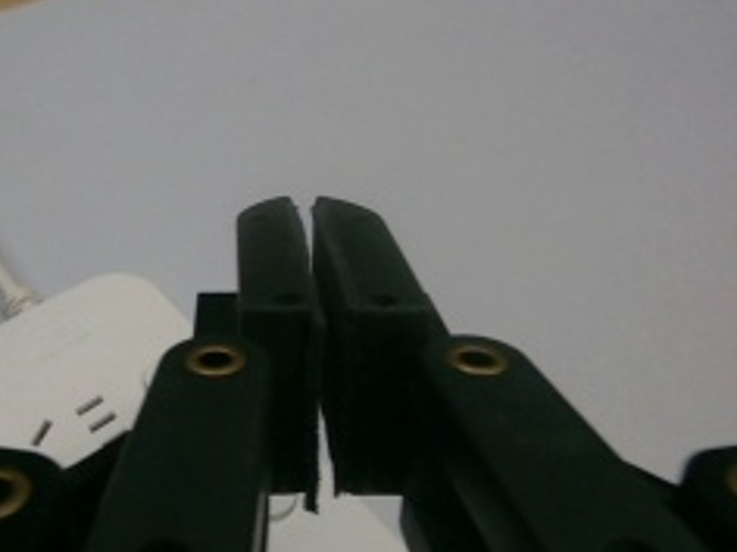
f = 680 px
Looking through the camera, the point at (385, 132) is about 13.3 in away.
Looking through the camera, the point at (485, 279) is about 11.0 in away.
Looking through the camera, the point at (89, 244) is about 9.9 in away.
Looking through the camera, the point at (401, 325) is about 3.3 in away.
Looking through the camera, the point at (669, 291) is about 11.6 in away.
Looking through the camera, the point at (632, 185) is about 13.4 in away.
